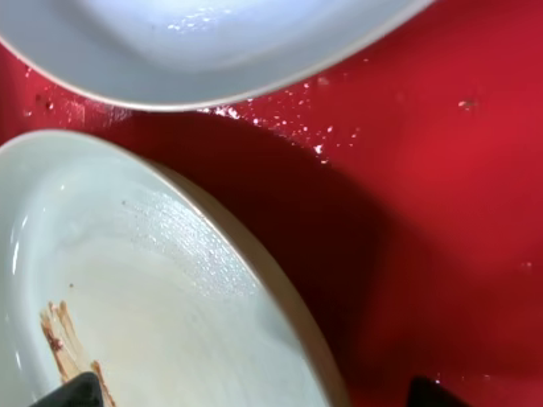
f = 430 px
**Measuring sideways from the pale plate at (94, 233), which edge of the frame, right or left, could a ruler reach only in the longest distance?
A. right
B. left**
A

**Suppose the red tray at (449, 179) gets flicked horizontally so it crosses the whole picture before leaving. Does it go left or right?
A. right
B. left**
B

